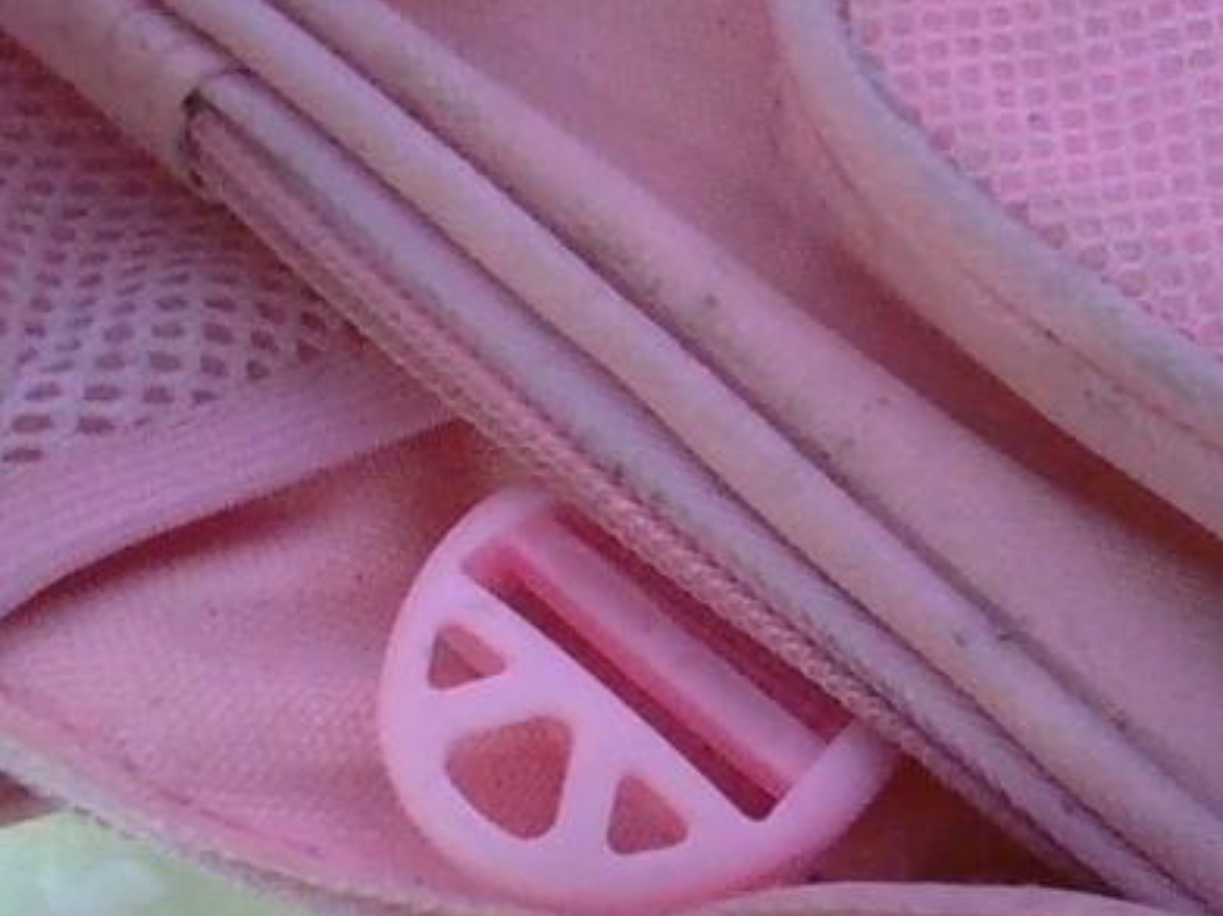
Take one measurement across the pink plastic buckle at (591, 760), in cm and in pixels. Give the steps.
Physical size ≈ 2.0 cm
Edges: (497, 892), (687, 629)
Size in pixels = √((687 − 497)² + (892 − 629)²) = 324 px
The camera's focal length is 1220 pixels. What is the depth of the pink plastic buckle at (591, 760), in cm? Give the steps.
Distance = focal length × physical size / size in pixels = 1220 × 2.0 / 324 = 7.5 cm
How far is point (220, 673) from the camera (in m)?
0.080
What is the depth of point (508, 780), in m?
0.078
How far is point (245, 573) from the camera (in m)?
0.085
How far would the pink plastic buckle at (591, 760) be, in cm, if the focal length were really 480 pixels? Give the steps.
Distance = focal length × physical size / size in pixels = 480 × 2.0 / 324 = 3.0 cm
